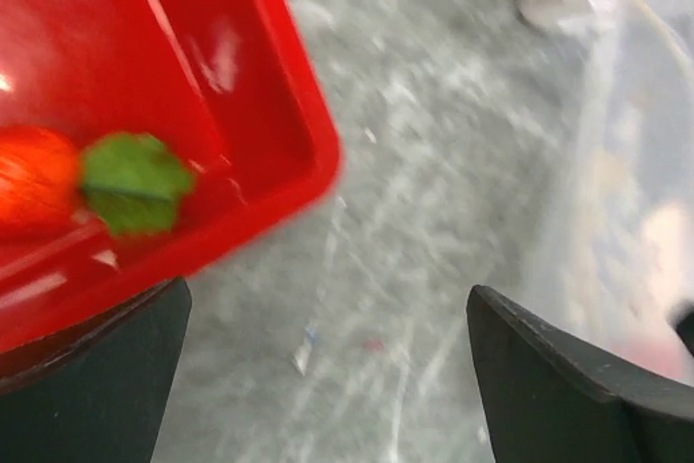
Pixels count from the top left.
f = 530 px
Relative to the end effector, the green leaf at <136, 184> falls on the left.
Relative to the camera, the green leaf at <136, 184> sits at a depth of 0.207 m.
